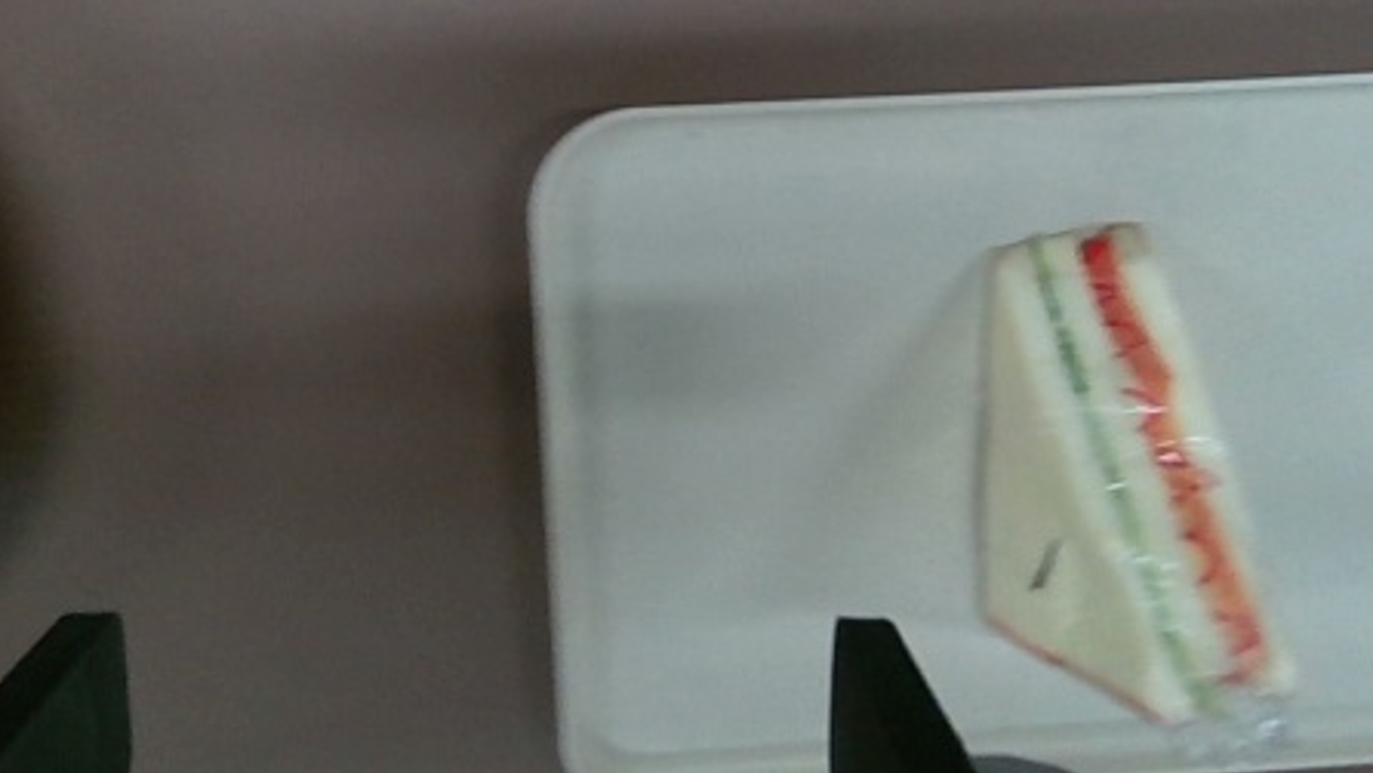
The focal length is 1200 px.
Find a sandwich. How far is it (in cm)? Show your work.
Position in the image: (1119, 472)
Opposite edges: (1017, 244), (1161, 721)
Apparent size = sqrt((1161 - 1017)**2 + (721 - 244)**2) = 498 px
Actual size ~ 14.6 cm
Distance = focal length * actual size / apparent size = 1200 * 14.6 / 498 = 35.2 cm
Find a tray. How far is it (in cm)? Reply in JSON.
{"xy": [755, 414], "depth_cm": 40.5}
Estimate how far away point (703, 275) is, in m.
0.390
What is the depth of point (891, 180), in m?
0.383
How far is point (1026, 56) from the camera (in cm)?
37.3
